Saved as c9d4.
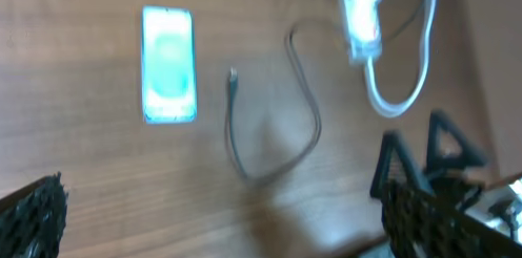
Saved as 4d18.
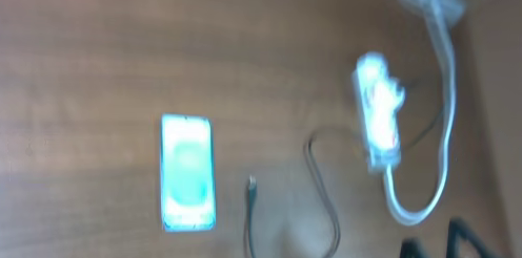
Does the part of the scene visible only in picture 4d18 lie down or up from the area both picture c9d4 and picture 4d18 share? up
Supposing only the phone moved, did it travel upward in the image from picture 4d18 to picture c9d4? yes
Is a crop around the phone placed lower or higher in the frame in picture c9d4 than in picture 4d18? higher
